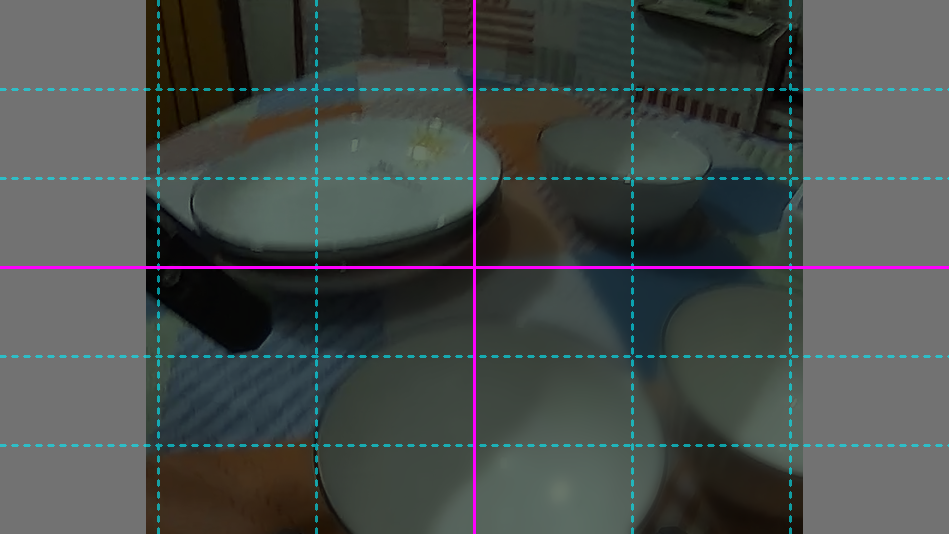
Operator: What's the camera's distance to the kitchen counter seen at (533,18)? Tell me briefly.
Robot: About 56.5 in from the camera.
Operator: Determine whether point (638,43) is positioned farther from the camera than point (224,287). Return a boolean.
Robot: True
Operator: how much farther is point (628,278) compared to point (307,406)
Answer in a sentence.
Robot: The gap is 3.8 in.
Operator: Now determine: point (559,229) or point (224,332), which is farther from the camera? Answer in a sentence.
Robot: The more distant is point (559,229).
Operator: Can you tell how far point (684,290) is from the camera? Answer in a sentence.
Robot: The depth is 14.7 in.
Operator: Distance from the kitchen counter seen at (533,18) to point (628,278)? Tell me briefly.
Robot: Approximately 48.3 in.
